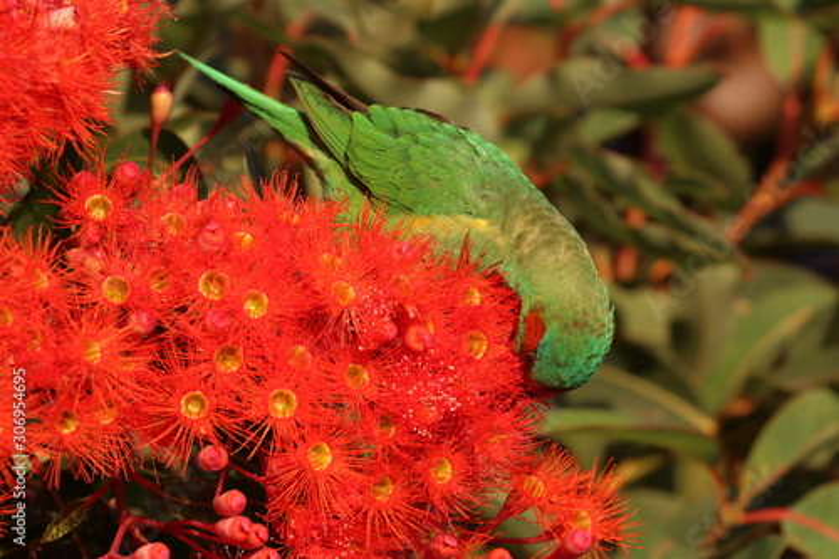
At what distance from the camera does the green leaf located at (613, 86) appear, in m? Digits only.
0.648
